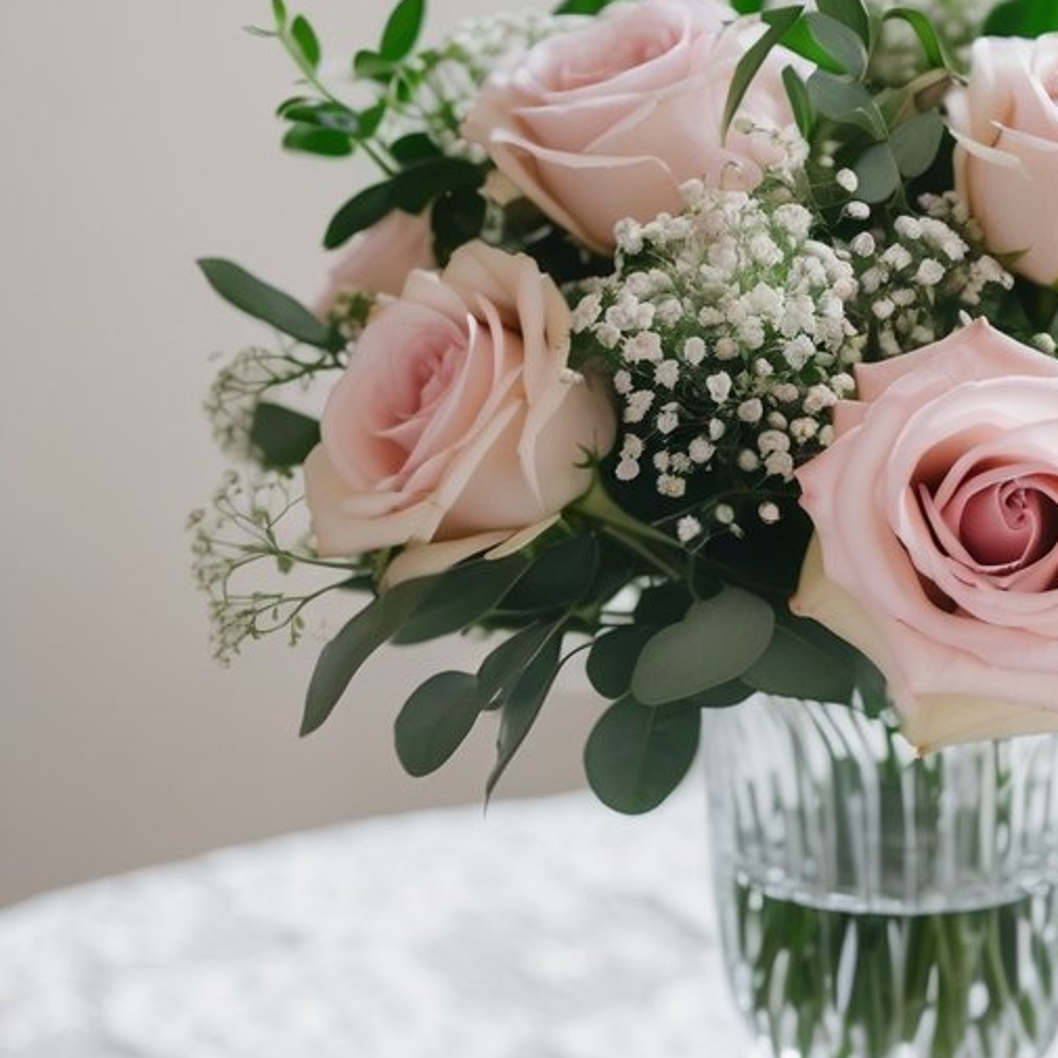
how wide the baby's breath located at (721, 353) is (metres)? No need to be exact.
0.07 m
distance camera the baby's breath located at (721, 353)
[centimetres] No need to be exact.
77 cm
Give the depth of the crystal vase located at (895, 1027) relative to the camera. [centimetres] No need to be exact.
87 cm
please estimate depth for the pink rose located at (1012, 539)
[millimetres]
755 mm
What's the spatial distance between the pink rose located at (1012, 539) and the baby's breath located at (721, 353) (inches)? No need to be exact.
3 in
